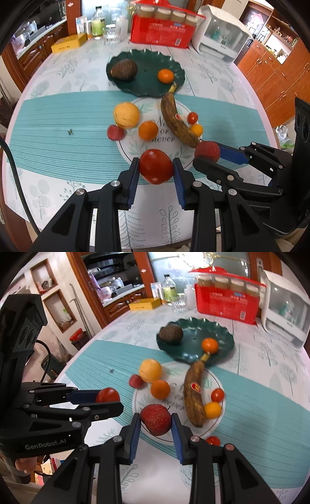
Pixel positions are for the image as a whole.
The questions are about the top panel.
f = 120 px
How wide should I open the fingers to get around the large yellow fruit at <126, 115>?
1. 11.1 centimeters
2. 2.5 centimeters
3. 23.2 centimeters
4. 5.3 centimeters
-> 4. 5.3 centimeters
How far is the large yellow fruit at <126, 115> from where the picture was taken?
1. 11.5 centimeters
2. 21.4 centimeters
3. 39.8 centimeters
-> 2. 21.4 centimeters
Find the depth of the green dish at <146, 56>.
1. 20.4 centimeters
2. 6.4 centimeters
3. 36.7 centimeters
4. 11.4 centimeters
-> 3. 36.7 centimeters
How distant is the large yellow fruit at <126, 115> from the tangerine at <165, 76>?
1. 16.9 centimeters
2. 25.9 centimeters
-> 1. 16.9 centimeters
